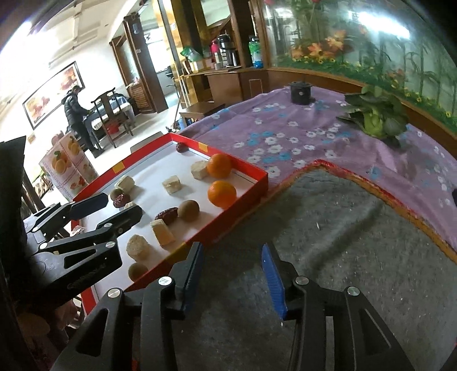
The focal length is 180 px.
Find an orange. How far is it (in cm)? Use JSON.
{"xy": [221, 192], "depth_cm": 19.6}
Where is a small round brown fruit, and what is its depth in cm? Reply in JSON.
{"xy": [189, 209], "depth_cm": 19.5}
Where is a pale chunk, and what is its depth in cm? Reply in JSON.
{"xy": [164, 236], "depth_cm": 17.5}
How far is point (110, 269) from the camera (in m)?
0.094
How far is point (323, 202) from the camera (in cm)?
19.1
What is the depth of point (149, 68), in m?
2.396
